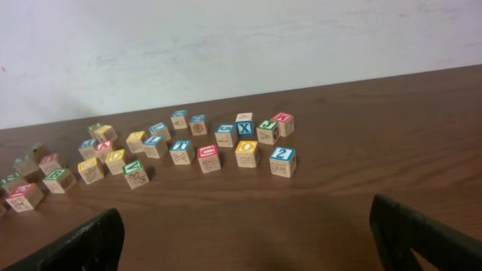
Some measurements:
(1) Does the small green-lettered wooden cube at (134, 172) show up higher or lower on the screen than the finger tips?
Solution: In the image, the small green-lettered wooden cube at (134, 172) appears higher than the finger tips.
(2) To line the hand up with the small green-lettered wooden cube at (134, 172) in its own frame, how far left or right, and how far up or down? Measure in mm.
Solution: Go 163 mm to the left and 139 mm down.
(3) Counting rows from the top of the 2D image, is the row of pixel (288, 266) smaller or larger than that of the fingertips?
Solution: The row number is larger for pixel (288, 266).
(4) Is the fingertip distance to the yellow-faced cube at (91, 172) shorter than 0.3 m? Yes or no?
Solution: no
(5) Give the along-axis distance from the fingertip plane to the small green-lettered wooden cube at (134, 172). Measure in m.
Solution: It's 0.245 m.
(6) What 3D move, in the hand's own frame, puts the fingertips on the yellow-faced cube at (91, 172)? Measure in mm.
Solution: In the gripper's own frame, the offset from the fingertips to the yellow-faced cube at (91, 172) is 252 mm to the left, 158 mm down and 275 mm forward.
